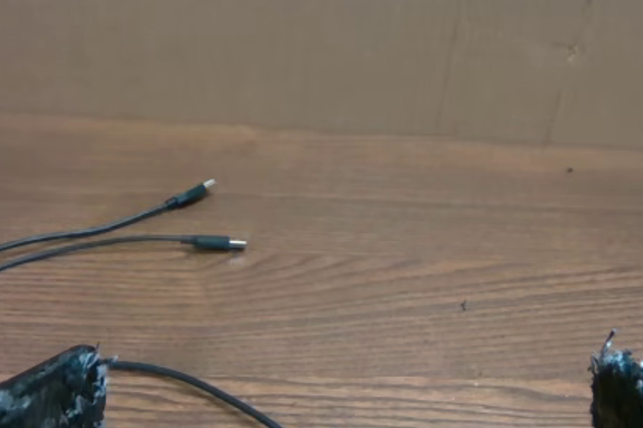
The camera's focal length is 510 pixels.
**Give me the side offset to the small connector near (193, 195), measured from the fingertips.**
About 14.6 cm to the left.

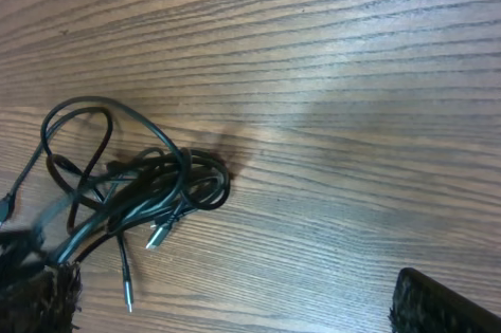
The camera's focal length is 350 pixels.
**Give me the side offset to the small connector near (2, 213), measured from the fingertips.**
About 27.6 cm to the left.

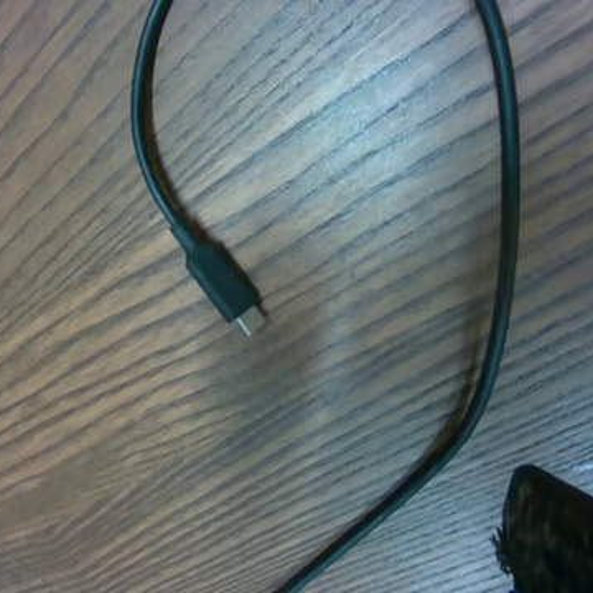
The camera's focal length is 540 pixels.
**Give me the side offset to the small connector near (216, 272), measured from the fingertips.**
About 1.0 cm to the left.

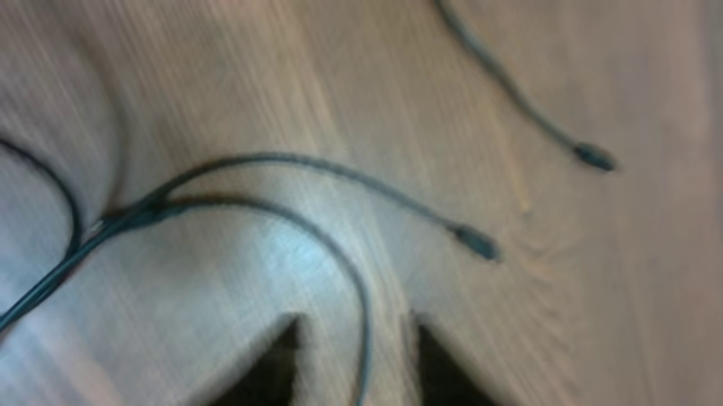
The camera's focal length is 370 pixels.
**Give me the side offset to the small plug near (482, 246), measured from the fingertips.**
About 8.8 cm to the right.

